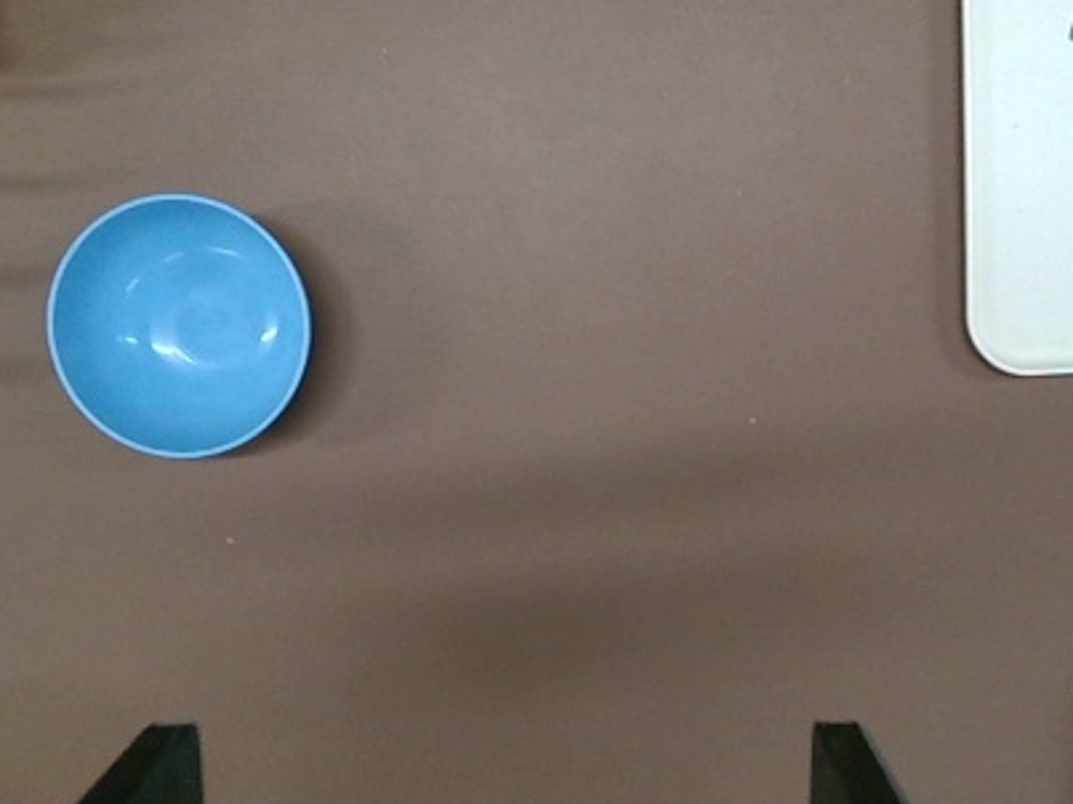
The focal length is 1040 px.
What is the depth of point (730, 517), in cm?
57.7
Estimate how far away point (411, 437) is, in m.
0.575
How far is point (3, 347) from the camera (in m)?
0.574
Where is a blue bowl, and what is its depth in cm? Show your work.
Pixel: (179, 323)
Endpoints: (49, 326), (310, 326)
Apparent span = 310 - 49 = 261 px
True span: about 13.0 cm
Distance = focal length * true span / apparent span = 1040 * 13.0 / 261 = 51.8 cm
